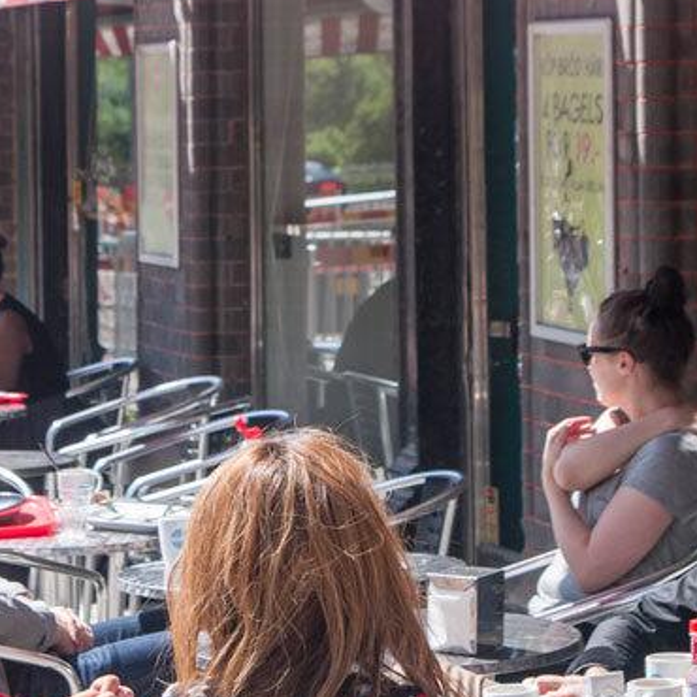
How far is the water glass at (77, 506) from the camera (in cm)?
727.7
